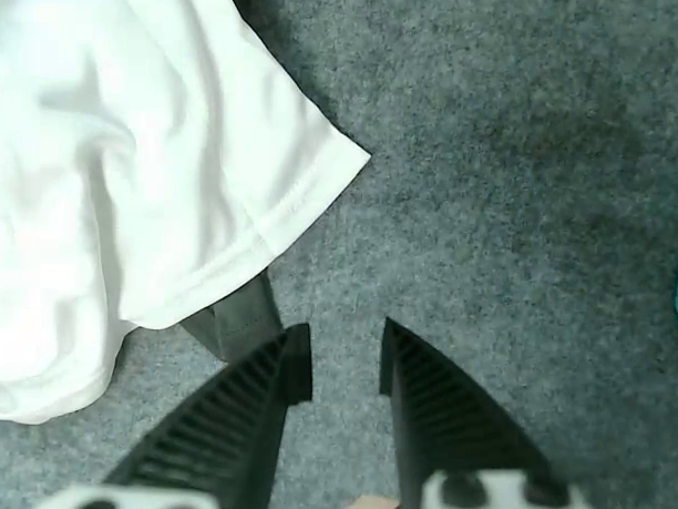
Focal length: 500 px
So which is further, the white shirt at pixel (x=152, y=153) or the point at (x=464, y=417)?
white shirt at pixel (x=152, y=153)

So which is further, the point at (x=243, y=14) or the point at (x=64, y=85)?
point at (x=243, y=14)

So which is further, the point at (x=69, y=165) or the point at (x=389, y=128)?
point at (x=389, y=128)

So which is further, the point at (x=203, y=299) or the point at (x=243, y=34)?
point at (x=203, y=299)

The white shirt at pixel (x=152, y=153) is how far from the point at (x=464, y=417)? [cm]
16.8

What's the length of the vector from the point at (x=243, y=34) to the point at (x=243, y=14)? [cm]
3.7

